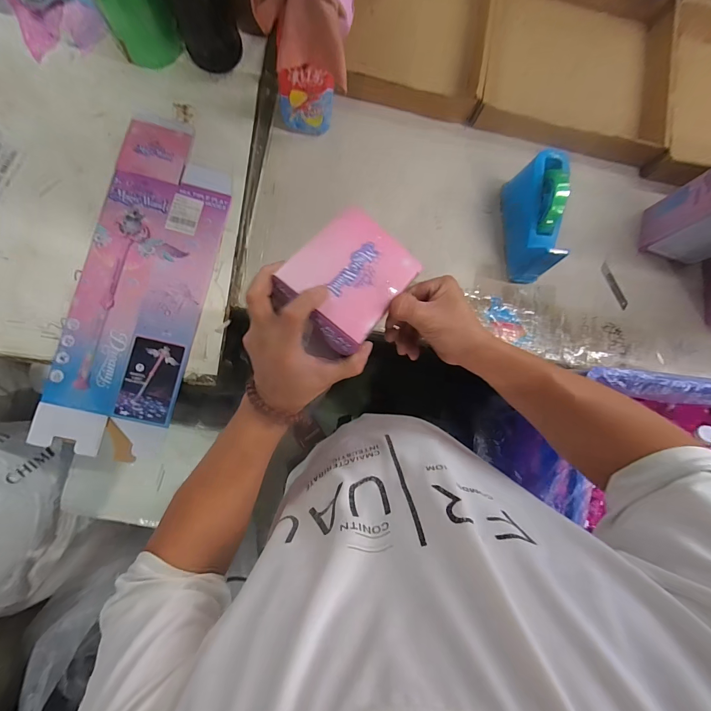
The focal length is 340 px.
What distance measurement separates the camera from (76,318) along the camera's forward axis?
0.56 metres

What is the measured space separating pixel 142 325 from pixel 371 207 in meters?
0.46

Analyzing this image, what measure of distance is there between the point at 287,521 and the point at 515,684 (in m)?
0.21

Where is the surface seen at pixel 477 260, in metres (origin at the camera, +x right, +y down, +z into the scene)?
(0.234, -0.181, 0.655)

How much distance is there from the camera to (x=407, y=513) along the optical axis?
0.26 metres

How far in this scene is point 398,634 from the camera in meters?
0.17

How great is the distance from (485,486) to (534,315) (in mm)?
460

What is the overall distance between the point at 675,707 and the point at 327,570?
0.17 metres

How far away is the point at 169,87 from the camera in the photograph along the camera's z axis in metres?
0.63

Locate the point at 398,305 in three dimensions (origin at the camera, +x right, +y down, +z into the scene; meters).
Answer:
(0.037, -0.042, 0.292)

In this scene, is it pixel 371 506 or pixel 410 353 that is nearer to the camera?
pixel 371 506

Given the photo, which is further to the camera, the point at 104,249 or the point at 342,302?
the point at 104,249

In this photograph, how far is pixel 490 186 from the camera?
2.253 feet

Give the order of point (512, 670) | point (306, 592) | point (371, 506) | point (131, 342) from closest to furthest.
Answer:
point (512, 670)
point (306, 592)
point (371, 506)
point (131, 342)

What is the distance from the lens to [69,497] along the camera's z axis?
0.69 meters

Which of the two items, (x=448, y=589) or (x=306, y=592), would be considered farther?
(x=306, y=592)

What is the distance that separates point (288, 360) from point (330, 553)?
0.481 feet

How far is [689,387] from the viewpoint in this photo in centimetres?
55.2

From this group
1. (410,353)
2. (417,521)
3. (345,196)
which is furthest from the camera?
(345,196)

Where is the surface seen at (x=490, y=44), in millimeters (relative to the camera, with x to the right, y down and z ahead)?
(265, -610, 685)

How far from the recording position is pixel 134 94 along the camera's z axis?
2.022 ft

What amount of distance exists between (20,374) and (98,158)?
604 millimetres

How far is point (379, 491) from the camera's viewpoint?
29.2 centimetres
